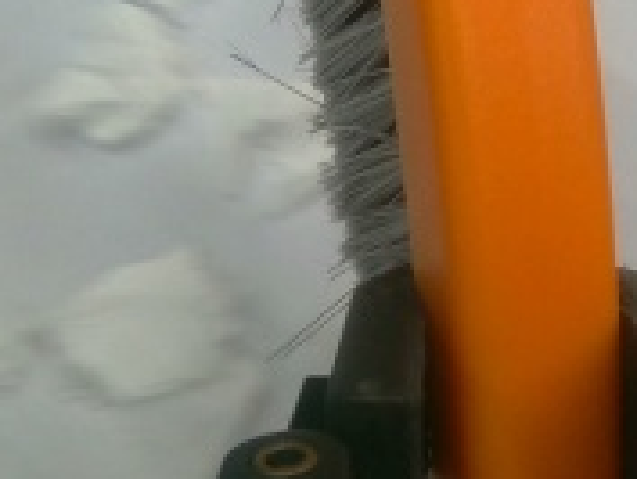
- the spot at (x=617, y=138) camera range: 0.25 m
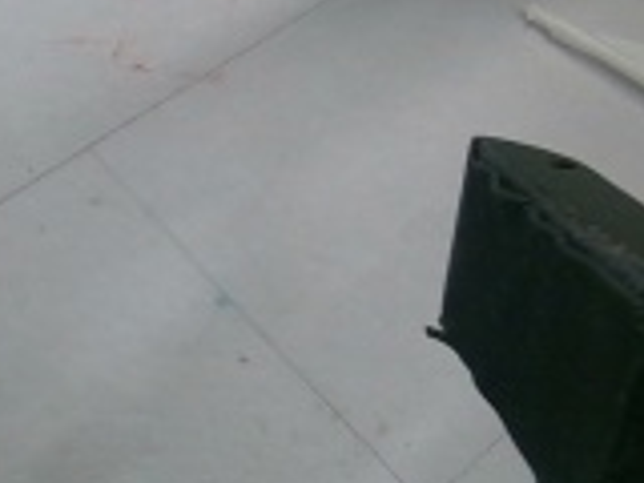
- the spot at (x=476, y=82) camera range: 0.20 m
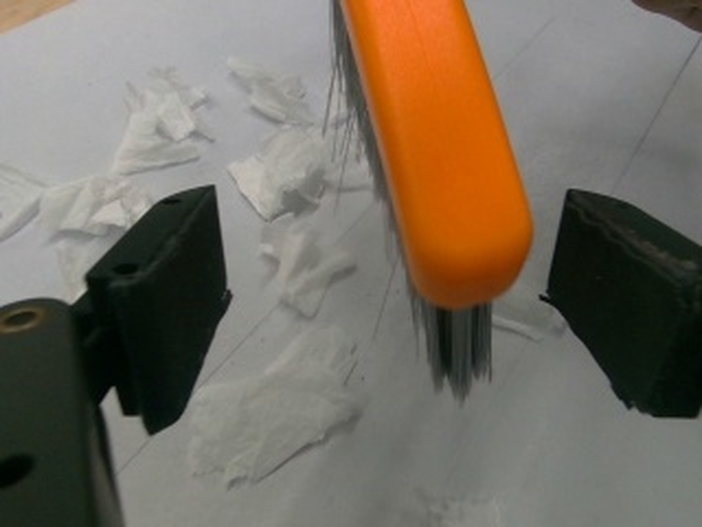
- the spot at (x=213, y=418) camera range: 0.17 m
